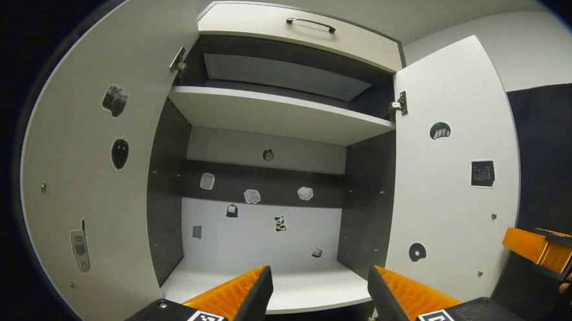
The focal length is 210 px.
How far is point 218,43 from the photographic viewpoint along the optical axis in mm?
394

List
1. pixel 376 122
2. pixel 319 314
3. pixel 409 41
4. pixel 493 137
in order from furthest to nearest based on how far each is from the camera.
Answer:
pixel 409 41, pixel 319 314, pixel 376 122, pixel 493 137

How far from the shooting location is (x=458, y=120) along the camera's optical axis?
0.233m

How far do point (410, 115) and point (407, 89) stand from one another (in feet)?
0.250

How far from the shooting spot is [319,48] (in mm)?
401

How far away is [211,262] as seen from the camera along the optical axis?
0.496 meters

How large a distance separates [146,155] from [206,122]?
26.6cm

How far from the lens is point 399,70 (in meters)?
0.415

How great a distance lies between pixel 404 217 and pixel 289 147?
1.287 feet

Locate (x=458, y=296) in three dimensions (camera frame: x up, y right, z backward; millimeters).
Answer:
(-214, 231, -149)

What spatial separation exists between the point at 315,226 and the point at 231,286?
518mm

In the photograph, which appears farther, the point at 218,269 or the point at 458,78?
the point at 218,269

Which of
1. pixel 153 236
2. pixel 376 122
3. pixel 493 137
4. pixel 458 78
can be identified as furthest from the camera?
pixel 376 122

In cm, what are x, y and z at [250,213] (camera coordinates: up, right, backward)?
(-16.8, -10.5, -56.3)

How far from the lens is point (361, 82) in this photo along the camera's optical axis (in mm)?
513

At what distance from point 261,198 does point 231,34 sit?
487 mm

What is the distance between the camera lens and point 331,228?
59.5cm

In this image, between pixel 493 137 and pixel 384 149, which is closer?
pixel 493 137

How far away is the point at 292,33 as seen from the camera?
14.94 inches

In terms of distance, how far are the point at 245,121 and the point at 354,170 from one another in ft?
1.098

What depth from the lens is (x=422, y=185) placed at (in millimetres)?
295

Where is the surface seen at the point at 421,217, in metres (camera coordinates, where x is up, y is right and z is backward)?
(-0.107, 0.224, -0.281)
